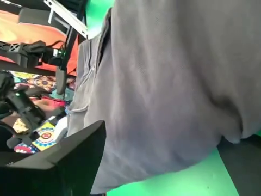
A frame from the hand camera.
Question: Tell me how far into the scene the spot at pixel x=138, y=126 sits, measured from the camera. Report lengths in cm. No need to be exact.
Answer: Around 10 cm.

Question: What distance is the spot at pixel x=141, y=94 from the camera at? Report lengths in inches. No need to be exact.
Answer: Around 4 in.

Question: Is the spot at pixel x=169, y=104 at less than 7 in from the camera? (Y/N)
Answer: Y.

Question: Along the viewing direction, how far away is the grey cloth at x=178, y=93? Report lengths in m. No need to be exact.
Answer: Around 0.08 m.

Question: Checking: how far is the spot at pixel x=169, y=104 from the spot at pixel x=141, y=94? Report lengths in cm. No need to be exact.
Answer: Around 2 cm.

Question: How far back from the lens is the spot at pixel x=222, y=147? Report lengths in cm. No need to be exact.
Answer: Around 10 cm.

